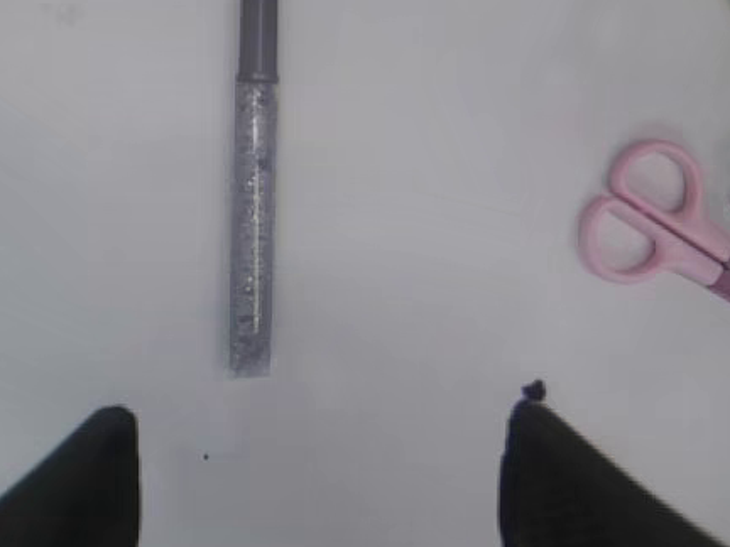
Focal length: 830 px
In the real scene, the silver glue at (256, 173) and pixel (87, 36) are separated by 6.9 centimetres, point to point.
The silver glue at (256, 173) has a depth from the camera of 26.2 centimetres.
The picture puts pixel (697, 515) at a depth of 32.4 centimetres.
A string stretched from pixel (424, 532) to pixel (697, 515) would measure 10.4 centimetres.
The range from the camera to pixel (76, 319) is 26.7 centimetres.
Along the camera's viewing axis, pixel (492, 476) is 30.5 centimetres out.
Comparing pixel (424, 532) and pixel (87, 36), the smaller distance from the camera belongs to pixel (87, 36).
